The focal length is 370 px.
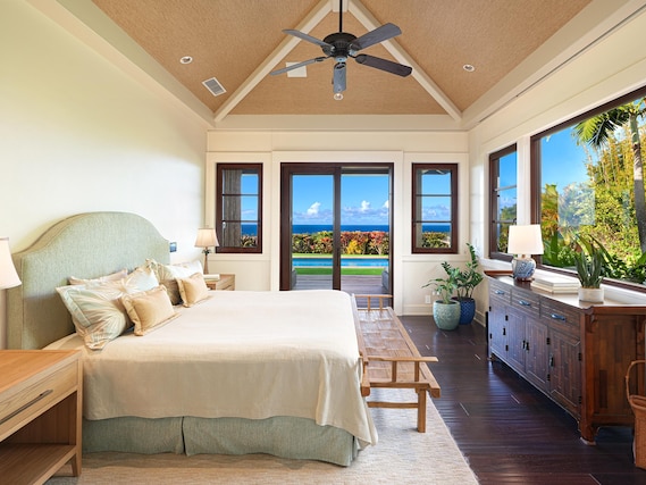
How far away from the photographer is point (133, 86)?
3618 mm

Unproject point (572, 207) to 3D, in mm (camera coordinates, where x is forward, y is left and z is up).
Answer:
(3471, -2391, 336)

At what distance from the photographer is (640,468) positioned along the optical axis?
2044 millimetres

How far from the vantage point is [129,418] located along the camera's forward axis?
2.15m

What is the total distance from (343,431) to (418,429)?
2.16 feet

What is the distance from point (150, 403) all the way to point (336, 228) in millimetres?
3986

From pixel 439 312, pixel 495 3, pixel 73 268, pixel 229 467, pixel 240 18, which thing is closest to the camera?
pixel 229 467

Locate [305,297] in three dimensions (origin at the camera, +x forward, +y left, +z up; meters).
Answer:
(3.54, 0.16, -0.53)

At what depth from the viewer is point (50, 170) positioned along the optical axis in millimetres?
2620

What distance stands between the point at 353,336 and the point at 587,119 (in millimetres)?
2847

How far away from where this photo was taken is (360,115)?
18.0 ft

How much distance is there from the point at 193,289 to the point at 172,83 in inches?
93.8

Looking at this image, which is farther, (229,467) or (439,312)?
(439,312)

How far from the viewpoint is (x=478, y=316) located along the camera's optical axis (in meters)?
5.26

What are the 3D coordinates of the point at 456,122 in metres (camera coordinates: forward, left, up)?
(5.46, -2.01, 1.80)

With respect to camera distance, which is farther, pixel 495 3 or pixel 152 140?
pixel 152 140

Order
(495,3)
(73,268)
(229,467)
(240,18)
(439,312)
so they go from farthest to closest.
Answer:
(439,312)
(240,18)
(495,3)
(73,268)
(229,467)

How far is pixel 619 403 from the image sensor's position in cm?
229

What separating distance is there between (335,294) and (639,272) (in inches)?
95.7

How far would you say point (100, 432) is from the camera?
2.16 metres

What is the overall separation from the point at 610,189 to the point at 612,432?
72.3 inches

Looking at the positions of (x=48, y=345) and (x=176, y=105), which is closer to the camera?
(x=48, y=345)

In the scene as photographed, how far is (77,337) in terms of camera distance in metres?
2.39
